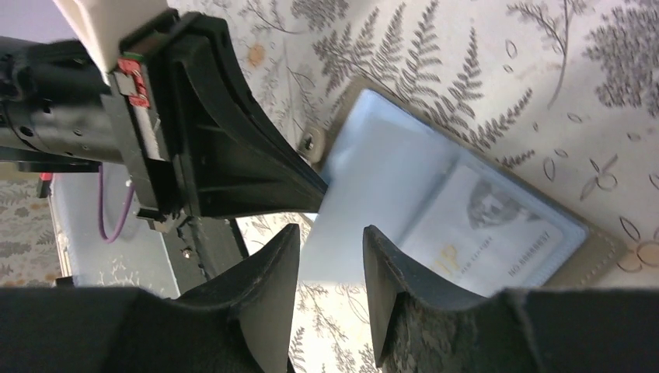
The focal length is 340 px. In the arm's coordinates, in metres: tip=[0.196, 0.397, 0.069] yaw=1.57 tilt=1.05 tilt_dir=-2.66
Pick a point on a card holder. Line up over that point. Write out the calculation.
Card holder: pixel (556, 252)
Spot straight below the gripper: (395, 221)
Gap right in the picture ≈ 0.078 m
Gap up in the picture ≈ -0.010 m
Picture right, in the arm's axes = (cos(yaw), sin(yaw)) = (cos(1.57), sin(1.57)) = (0.001, 1.000)
Picture up, in the arm's axes = (-sin(yaw), cos(yaw)) = (-1.000, 0.001)
Move = gap right * picture right + gap up * picture up = 0.078 * (0.001, 1.000) + (-0.010) * (-1.000, 0.001) = (0.010, 0.078) m
Goal = tip + move = (0.196, 0.397) + (0.010, 0.078) = (0.206, 0.475) m
Distance to move = sqrt(0.010^2 + 0.078^2) = 0.079 m
Lined up to begin with (within 0.02 m)? 0.079 >= 0.02, so no
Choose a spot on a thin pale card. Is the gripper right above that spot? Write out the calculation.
Thin pale card: pixel (481, 240)
Spot straight below the gripper: (395, 221)
Gap right in the picture ≈ 0.048 m
Gap up in the picture ≈ -0.007 m
Picture right, in the arm's axes = (cos(yaw), sin(yaw)) = (cos(1.57), sin(1.57)) = (0.001, 1.000)
Picture up, in the arm's axes = (-sin(yaw), cos(yaw)) = (-1.000, 0.001)
Move = gap right * picture right + gap up * picture up = 0.048 * (0.001, 1.000) + (-0.007) * (-1.000, 0.001) = (0.007, 0.048) m
Goal = tip + move = (0.196, 0.397) + (0.007, 0.048) = (0.203, 0.445) m
Distance to move = sqrt(0.007^2 + 0.048^2) = 0.049 m
Lined up (within 0.02 m)? 0.049 >= 0.02, so no
